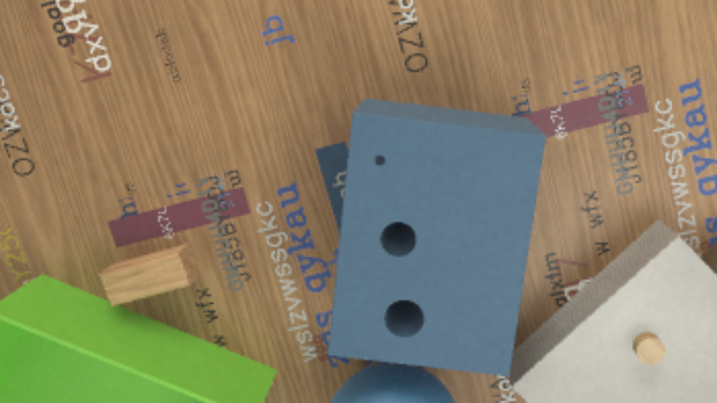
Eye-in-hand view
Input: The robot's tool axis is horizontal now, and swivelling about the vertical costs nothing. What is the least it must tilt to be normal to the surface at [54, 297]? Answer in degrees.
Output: 0
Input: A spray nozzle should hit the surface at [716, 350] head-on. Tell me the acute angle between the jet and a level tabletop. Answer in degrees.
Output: 90
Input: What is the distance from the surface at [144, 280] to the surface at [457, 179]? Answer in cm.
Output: 18.2
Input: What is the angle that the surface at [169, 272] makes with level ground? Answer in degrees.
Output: 1
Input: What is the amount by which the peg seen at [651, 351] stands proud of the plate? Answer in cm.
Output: 0.7
